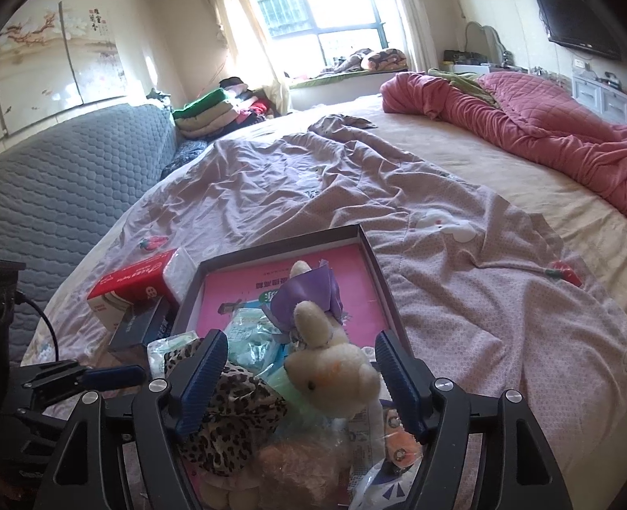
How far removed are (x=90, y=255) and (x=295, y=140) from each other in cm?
82.0

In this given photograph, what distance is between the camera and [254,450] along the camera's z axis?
12.9 cm

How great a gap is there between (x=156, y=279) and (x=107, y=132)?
124.5 cm

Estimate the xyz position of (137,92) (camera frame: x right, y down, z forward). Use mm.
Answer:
(-1386, -1327, 1378)

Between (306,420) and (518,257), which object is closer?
(306,420)

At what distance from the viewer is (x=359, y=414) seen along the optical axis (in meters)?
0.137

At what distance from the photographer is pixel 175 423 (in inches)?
2.22

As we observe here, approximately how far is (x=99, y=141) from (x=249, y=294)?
1.227 metres

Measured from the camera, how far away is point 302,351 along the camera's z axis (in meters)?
0.132

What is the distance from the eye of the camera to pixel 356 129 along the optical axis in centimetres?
66.6

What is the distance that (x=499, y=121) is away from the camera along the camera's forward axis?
0.507 m

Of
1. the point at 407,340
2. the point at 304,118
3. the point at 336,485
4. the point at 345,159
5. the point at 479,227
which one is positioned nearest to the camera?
the point at 336,485

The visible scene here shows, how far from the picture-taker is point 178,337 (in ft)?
0.722

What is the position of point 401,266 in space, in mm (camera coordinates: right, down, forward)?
(100, 13, 280)

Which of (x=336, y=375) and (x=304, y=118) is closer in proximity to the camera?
(x=336, y=375)

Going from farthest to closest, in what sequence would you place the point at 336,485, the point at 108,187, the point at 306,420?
the point at 108,187 > the point at 306,420 > the point at 336,485

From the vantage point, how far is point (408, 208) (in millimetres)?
379

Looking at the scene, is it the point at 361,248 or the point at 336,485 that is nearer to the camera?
the point at 336,485

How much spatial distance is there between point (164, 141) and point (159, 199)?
1007 mm

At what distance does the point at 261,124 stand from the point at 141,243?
4.410ft

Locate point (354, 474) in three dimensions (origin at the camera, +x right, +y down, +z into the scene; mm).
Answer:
(28, 136, 115)

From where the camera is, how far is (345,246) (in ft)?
1.086

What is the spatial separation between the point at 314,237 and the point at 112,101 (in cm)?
187.3
